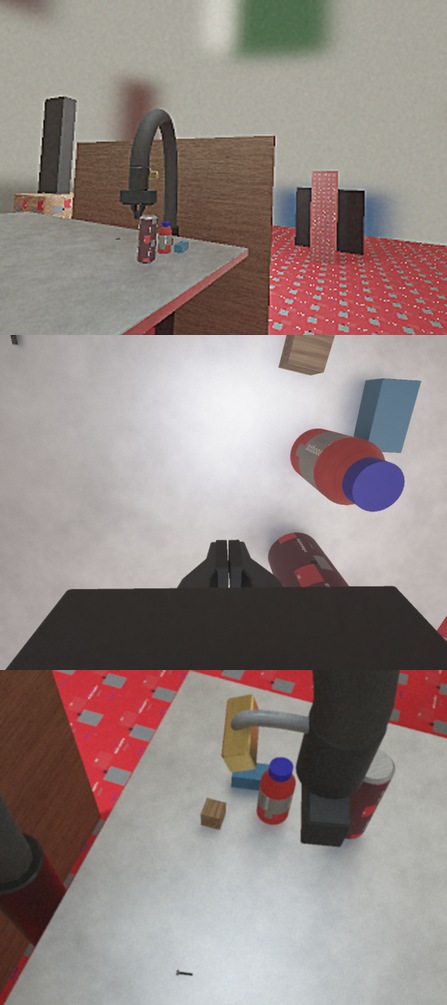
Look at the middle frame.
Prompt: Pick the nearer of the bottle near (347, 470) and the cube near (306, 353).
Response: the bottle

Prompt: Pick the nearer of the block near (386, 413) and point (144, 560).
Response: the block near (386, 413)

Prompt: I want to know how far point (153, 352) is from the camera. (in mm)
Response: 215 mm

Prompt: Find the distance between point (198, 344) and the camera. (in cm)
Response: 21.5 cm

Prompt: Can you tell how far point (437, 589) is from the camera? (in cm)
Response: 31.4 cm

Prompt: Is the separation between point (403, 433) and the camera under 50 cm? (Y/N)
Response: Y

